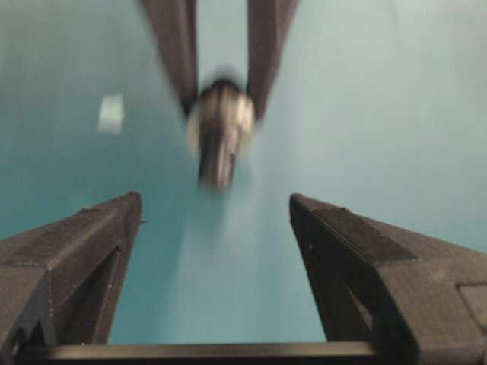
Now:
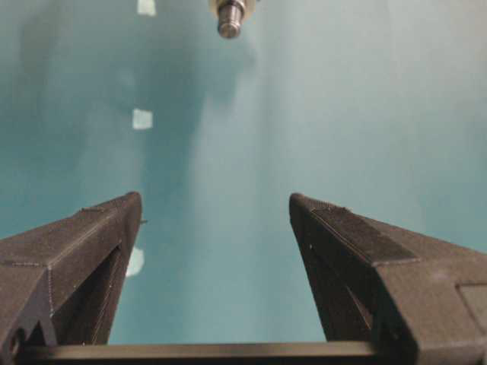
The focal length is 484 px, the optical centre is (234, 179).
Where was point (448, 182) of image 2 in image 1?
out of view
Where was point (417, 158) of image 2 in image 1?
hidden
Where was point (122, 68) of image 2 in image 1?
[66, 197]
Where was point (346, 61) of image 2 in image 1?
[368, 174]
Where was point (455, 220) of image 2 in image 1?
out of view
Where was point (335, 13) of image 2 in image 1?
[351, 110]
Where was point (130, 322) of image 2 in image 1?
out of view
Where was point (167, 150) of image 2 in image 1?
[125, 317]
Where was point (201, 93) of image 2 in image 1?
[175, 228]
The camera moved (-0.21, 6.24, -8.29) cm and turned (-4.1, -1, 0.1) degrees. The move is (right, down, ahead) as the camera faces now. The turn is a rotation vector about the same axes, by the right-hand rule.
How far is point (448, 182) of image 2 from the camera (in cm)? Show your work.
Match in image 1: out of view, so can't triangulate
Depth by eye ≈ 33.8 cm
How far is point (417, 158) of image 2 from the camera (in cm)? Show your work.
Match in image 1: hidden, so can't triangulate
Depth by eye ≈ 33.5 cm
